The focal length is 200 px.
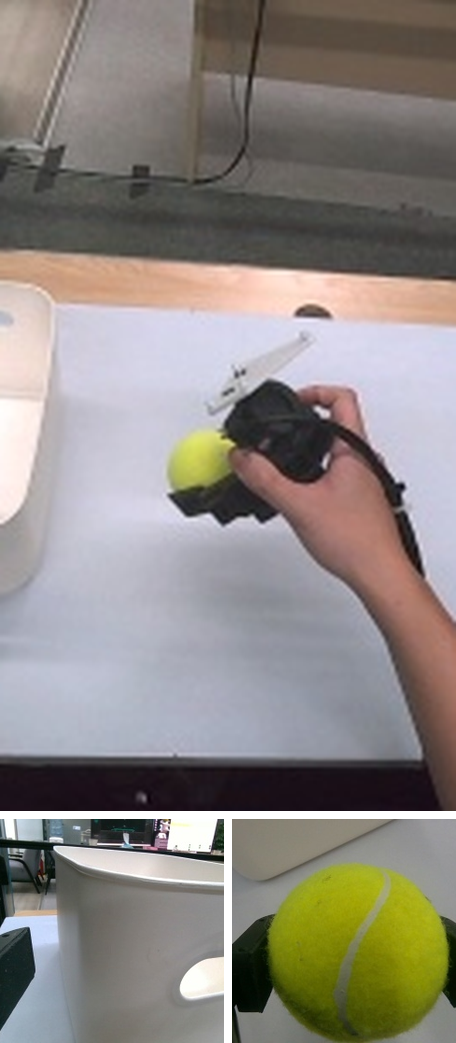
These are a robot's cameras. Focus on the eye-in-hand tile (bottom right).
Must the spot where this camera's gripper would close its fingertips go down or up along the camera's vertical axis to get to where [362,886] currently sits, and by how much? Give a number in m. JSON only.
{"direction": "up", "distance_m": 0.021}

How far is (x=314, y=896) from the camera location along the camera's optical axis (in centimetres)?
6.8

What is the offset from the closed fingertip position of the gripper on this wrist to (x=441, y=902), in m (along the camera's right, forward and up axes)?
(0.100, 0.109, 0.037)

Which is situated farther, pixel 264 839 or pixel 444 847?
pixel 444 847

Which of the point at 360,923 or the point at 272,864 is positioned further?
the point at 272,864

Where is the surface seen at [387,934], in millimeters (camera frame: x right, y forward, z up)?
(13, 62, -1)

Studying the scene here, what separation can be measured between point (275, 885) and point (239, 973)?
0.19m

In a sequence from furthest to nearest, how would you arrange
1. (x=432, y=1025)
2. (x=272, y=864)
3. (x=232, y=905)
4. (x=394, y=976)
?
(x=232, y=905) → (x=272, y=864) → (x=432, y=1025) → (x=394, y=976)

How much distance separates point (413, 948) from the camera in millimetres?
64

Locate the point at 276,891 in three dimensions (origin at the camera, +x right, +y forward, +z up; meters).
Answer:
(-0.082, 0.241, 0.048)

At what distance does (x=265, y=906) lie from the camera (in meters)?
0.24

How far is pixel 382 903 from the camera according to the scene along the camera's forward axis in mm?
64

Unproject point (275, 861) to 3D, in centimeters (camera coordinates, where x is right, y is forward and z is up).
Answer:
(-7.5, 21.8, 7.6)

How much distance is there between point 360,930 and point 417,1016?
0.03m

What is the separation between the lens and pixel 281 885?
0.799ft

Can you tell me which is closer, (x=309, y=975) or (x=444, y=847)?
(x=309, y=975)

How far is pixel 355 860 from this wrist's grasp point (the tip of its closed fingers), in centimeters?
16.4

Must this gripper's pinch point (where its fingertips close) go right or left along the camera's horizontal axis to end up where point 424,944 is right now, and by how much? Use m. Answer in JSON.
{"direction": "right", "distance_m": 0.021}

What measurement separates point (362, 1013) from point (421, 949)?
0.03m

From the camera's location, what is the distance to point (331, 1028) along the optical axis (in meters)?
0.07

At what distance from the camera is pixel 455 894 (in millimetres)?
223

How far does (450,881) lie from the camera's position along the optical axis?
0.23 m

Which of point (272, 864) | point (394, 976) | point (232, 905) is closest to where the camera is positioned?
point (394, 976)

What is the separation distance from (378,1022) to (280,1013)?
0.16m

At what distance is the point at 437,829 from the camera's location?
0.832 feet
